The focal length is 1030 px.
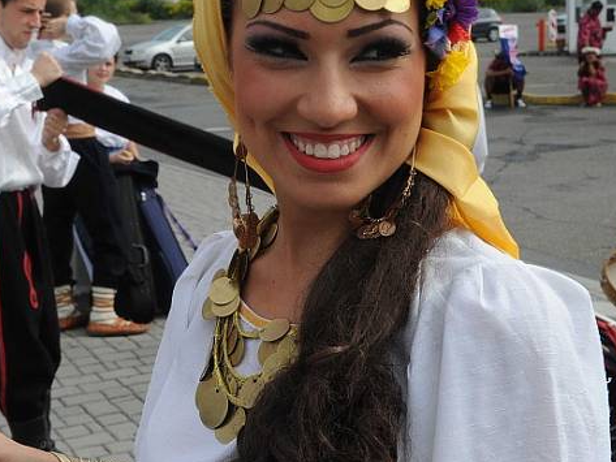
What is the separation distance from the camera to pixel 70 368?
20.8 ft

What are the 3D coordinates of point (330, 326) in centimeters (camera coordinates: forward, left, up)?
(141, -3, -13)

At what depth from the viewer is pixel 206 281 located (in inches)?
73.5

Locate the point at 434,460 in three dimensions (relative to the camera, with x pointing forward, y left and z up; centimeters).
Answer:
(127, -16, -28)

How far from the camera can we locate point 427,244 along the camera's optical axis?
1.43 m

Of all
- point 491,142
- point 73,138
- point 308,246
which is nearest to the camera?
point 308,246

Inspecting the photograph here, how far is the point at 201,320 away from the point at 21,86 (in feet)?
9.79

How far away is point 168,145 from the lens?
292cm

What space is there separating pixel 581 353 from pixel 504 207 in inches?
377

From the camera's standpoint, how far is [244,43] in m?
1.49

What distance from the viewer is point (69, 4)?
7.05 meters

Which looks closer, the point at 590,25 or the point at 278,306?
the point at 278,306

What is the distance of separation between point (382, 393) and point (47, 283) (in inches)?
149

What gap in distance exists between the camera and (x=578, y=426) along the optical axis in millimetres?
1254

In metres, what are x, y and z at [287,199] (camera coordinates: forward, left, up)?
(1.62, 0.03, 0.05)

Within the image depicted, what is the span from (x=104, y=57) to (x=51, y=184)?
1.43 meters

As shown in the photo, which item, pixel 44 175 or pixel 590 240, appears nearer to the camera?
pixel 44 175

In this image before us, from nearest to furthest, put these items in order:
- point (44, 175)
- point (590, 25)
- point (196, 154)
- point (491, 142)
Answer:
1. point (196, 154)
2. point (44, 175)
3. point (491, 142)
4. point (590, 25)

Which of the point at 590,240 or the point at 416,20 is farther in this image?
the point at 590,240

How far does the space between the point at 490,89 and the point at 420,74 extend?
61.9ft

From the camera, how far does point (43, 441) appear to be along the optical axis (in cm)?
484

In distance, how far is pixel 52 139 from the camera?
16.7 feet

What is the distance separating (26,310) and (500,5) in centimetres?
6201
